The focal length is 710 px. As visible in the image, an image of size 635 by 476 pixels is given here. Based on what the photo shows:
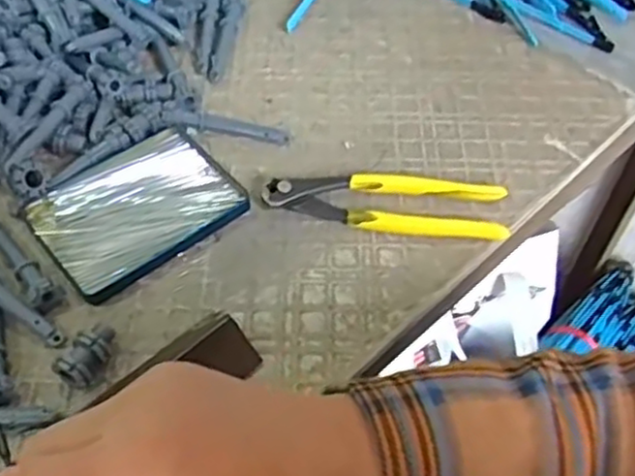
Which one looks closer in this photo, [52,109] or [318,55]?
[52,109]

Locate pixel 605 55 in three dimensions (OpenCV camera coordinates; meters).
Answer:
(0.243, -0.153, 0.591)

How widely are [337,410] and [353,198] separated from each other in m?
0.251

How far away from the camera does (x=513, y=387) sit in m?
0.279

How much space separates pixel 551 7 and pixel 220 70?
28.9 centimetres

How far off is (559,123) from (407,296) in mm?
204

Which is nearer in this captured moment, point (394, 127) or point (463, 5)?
point (394, 127)

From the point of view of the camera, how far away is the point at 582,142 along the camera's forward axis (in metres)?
0.533

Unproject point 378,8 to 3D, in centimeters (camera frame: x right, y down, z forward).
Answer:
(5.6, -20.7, 64.1)

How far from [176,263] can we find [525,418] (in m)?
0.265

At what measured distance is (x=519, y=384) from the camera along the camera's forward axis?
28.0 cm

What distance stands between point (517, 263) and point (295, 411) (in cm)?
58.4

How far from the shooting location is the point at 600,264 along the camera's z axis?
94.2cm

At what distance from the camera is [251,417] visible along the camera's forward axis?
0.802ft

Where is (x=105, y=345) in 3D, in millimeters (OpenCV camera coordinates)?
(-123, 63, 415)

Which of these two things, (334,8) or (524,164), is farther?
(334,8)

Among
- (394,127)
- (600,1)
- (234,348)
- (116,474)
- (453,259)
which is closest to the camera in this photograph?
(116,474)

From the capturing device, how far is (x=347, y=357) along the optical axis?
1.382 feet

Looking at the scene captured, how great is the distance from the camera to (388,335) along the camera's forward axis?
16.97 inches

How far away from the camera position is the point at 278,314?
442 mm

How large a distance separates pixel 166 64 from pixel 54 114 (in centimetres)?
10.3

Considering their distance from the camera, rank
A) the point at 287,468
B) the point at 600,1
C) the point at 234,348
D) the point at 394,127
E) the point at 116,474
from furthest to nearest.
the point at 600,1, the point at 394,127, the point at 234,348, the point at 287,468, the point at 116,474

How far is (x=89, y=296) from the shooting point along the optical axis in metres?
0.444
